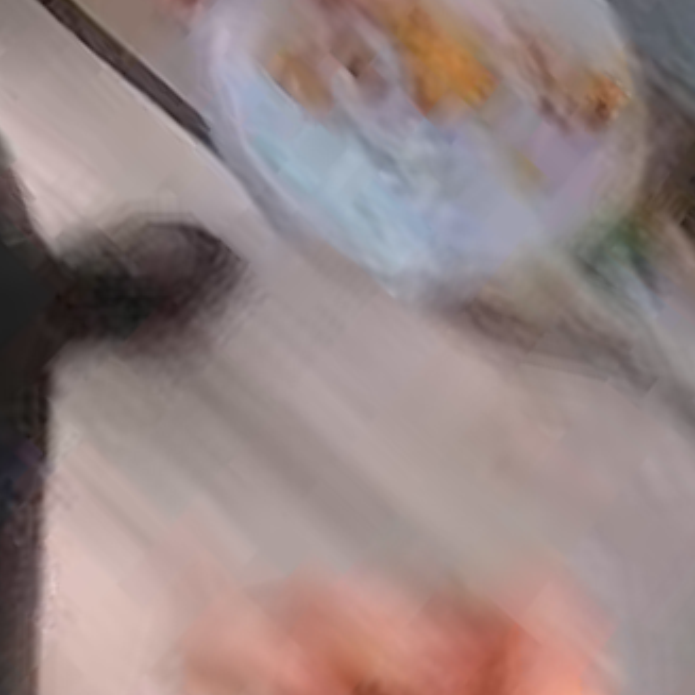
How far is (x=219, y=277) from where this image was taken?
5.025 ft

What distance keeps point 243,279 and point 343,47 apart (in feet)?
3.403

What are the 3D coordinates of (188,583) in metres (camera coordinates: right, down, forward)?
(-0.152, 0.225, 1.472)

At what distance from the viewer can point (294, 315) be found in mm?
1525

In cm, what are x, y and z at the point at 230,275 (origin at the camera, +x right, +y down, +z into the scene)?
(-11.9, -7.4, 152.8)

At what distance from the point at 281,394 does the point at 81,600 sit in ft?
0.896

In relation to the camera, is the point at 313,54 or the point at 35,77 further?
the point at 35,77

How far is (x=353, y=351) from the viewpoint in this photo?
4.981 ft

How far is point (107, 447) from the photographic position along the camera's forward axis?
1.503m

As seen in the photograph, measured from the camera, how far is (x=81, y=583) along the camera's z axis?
4.782 ft

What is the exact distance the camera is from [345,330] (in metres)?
1.520

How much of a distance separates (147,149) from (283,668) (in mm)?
532

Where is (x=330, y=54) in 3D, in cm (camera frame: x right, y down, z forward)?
(-0.6, -9.9, 49.7)

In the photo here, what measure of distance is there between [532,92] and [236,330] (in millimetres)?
1044

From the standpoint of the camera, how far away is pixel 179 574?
4.835ft

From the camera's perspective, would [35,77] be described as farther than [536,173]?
Yes

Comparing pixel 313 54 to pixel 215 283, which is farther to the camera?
pixel 215 283

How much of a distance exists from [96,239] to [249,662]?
0.449 metres

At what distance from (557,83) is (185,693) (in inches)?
40.80

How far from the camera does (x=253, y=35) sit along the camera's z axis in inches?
19.70

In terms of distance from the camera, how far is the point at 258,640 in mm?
1449
